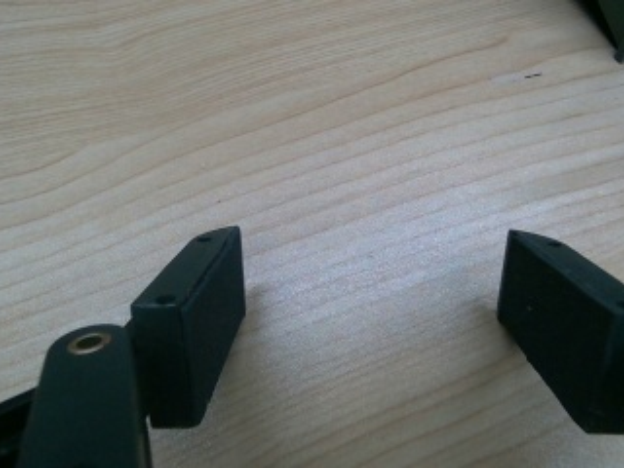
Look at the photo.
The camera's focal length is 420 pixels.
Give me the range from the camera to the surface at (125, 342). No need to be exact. 0.06 m.
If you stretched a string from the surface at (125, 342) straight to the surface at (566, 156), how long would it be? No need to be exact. 0.13 m.
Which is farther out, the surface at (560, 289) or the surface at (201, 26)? The surface at (201, 26).
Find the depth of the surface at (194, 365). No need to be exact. 0.07 m.
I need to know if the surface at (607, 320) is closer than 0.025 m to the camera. Nope.
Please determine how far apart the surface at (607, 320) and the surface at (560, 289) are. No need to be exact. 0.01 m.
